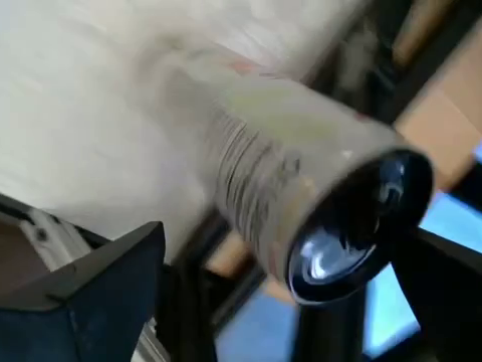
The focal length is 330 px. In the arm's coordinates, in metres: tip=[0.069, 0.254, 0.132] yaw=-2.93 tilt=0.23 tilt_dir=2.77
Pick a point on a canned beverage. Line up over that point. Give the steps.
Canned beverage: at (316, 179)
Going straight down, the gripper lands at: (281, 234)
Error right in the picture ≈ 0.003 m
Error up in the picture ≈ 0.028 m
Picture right, in the arm's axes = (cos(yaw), sin(yaw)) = (cos(-2.93), sin(-2.93)) = (-0.978, -0.210)
Picture up, in the arm's axes = (-sin(yaw), cos(yaw)) = (0.210, -0.978)
Move = error right * picture right + error up * picture up = 0.003 * (-0.978, -0.210) + 0.028 * (0.210, -0.978) = (0.003, -0.028) m
Goal = tip + move = (0.069, 0.254) + (0.003, -0.028) = (0.072, 0.226) m
Distance to move = sqrt(0.003^2 + (-0.028)^2) = 0.028 m
Lined up already (within 0.02 m)? 0.028 >= 0.02, so no
